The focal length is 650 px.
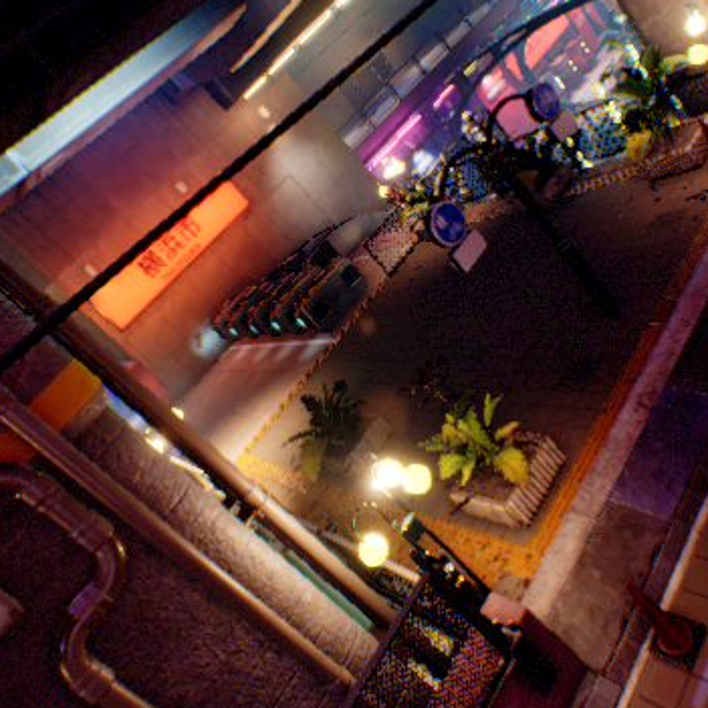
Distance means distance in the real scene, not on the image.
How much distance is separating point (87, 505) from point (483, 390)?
6.46m

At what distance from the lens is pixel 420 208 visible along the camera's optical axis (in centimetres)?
1626

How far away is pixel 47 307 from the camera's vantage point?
5742 millimetres

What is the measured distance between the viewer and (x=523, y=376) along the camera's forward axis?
9844 millimetres

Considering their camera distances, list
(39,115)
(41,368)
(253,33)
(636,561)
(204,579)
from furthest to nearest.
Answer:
(253,33)
(39,115)
(636,561)
(204,579)
(41,368)

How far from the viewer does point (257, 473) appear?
14061 millimetres

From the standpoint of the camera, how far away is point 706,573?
608cm

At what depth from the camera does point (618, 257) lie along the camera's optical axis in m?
10.3

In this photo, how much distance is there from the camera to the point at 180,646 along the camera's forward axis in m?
5.91

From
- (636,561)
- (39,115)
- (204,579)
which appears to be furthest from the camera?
(39,115)

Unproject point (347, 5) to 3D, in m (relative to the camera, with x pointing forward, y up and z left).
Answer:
(55.39, 31.77, 0.58)

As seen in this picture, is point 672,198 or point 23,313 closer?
point 23,313

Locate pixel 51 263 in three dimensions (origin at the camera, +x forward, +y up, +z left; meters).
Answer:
(20.99, 3.07, 9.89)

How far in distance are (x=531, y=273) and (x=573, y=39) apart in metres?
35.4

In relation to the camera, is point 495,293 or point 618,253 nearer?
point 618,253

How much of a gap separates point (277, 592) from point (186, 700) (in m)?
1.12

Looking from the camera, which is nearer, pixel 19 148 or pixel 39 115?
pixel 39 115

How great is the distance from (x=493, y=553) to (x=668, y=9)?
380 inches

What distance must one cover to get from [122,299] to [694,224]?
708 inches

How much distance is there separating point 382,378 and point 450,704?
781 centimetres

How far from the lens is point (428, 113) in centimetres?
3282

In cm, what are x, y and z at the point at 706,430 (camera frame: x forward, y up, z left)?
(703, -78, -379)

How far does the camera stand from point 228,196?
77.9 feet
